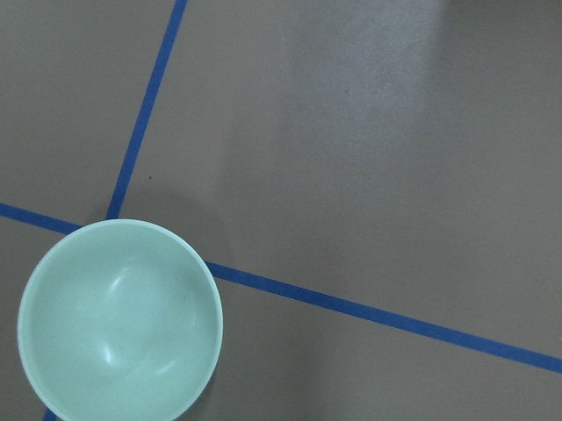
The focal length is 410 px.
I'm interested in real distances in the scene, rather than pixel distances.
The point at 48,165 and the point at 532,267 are 38.9 cm apart.
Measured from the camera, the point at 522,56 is 32.0 cm away.
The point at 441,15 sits 32.8 cm from the camera.
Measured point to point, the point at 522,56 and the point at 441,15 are 7.2 cm apart.
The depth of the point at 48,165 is 33.2 cm.
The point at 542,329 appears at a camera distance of 29.8 cm.
